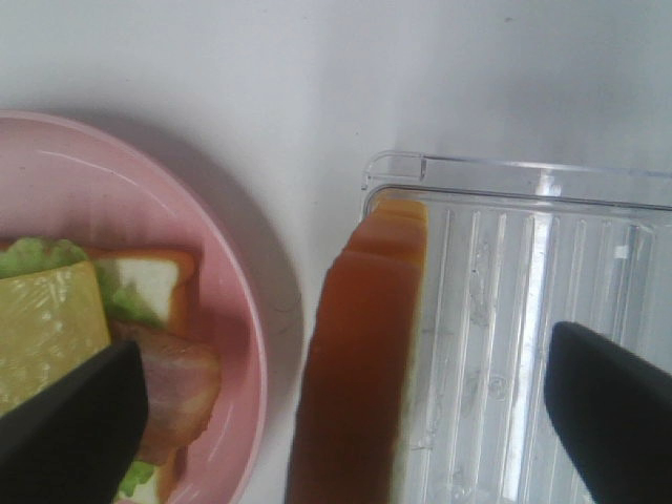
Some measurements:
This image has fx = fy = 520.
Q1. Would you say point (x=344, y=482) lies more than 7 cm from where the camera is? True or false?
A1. True.

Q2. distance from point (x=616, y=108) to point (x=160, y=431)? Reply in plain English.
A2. Looks like 22.9 cm.

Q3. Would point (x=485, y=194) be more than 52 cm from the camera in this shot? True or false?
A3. False.

